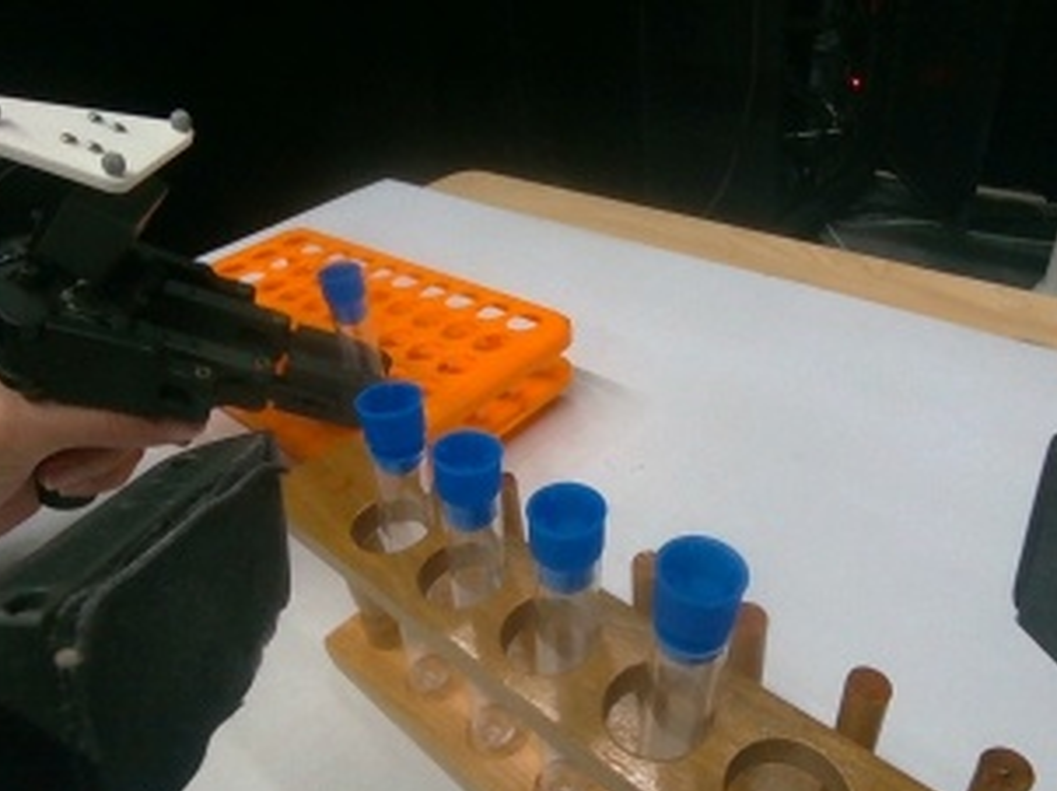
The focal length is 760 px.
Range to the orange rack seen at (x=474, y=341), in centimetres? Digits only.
36.0
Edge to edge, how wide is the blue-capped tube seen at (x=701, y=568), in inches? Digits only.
0.5
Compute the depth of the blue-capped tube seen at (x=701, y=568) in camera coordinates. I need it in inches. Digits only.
5.4
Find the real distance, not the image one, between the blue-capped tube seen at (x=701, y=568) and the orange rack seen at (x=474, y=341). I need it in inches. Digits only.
9.6
